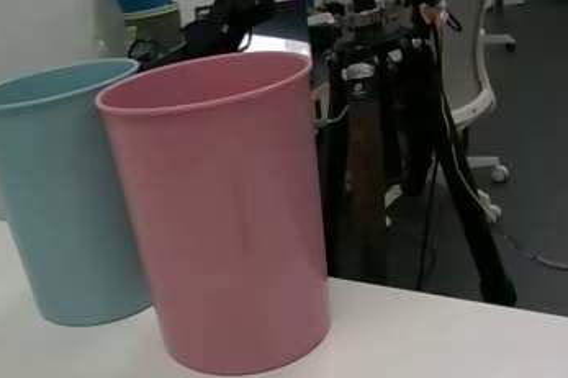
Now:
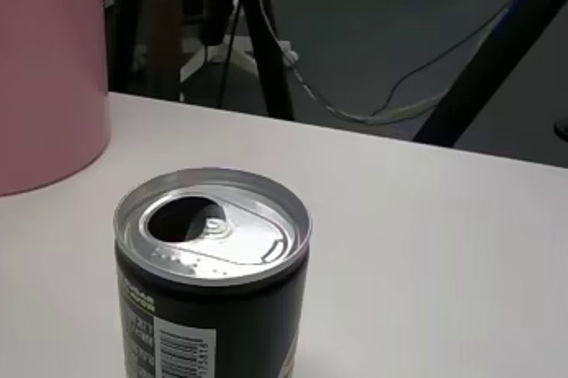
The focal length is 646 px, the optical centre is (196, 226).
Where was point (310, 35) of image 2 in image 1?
[520, 146]
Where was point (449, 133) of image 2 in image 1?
out of view
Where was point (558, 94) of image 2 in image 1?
out of view
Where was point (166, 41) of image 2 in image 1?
[370, 207]
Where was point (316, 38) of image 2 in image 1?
[528, 149]
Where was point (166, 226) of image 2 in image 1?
out of view
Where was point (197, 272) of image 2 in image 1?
out of view
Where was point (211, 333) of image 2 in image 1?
out of view
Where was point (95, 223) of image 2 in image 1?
out of view
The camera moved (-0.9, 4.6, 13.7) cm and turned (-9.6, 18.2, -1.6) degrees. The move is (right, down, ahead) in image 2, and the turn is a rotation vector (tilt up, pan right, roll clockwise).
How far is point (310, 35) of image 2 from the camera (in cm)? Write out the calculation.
Match in image 1: (520, 146)
Lens distortion: small
Corrected for the turn = (520, 146) rotated by (9.6, -18.2, 1.6) degrees = (301, 52)
Parallax in y = 52 - 35 = 17 px
Pixels from centre = 52 - 226 = -174 px
Depth = (focal length * move down - pixels from centre * move ahead) / parallax = (646 * 4.6 - (-174) * 13.7) / 17 = (2971.6 - (-2383.8)) / 17 = 5355.4 / 17 = 315.0 cm
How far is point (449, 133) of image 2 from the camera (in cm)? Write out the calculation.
Match in image 1: out of view, so can't triangulate
Estimated depth: about 69.1 cm
